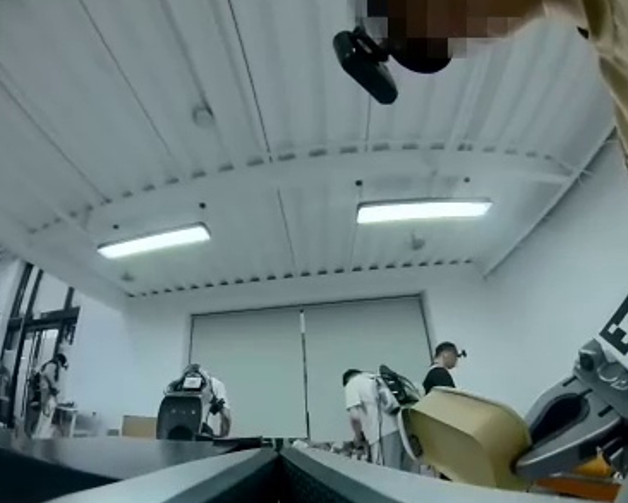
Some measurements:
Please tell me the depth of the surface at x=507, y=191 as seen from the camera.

2.66 m

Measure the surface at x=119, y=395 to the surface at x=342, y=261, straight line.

4.11 m

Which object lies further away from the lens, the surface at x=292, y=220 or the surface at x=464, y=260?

The surface at x=464, y=260

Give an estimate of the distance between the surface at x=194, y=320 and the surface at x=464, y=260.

4.47 m

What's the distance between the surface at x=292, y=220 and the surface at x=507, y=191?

2.42 m

